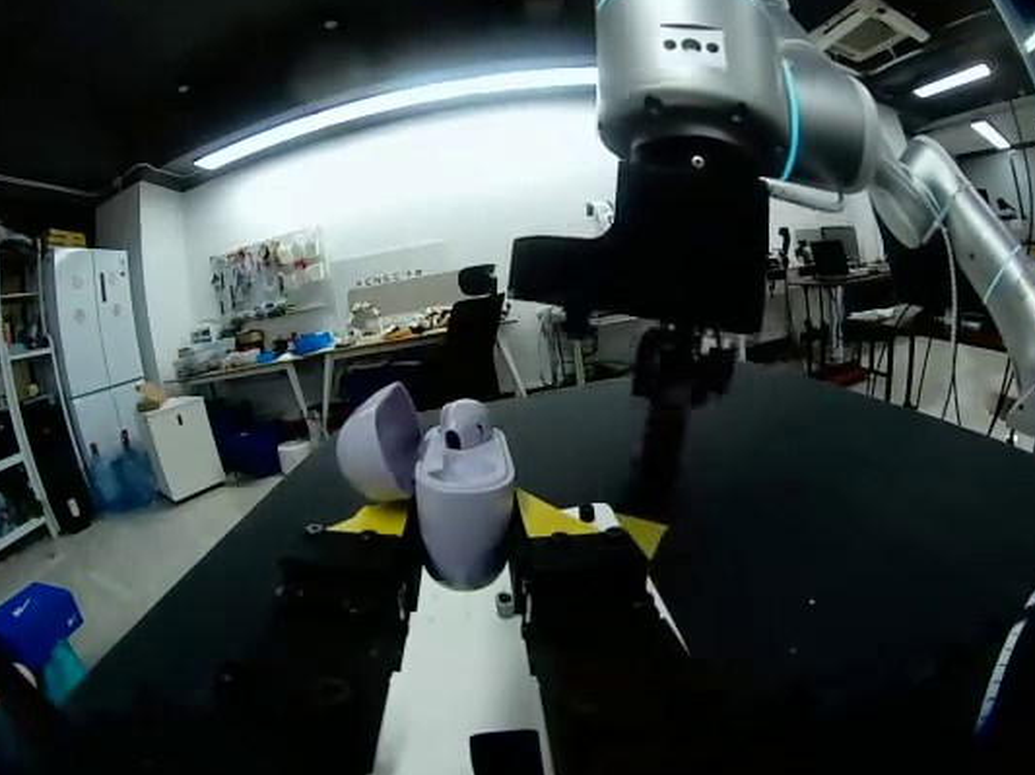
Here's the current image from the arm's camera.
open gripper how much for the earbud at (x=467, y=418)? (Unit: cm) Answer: Something like 1.3 cm.
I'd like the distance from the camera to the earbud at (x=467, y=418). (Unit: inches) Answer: Somewhere near 4.1 in.
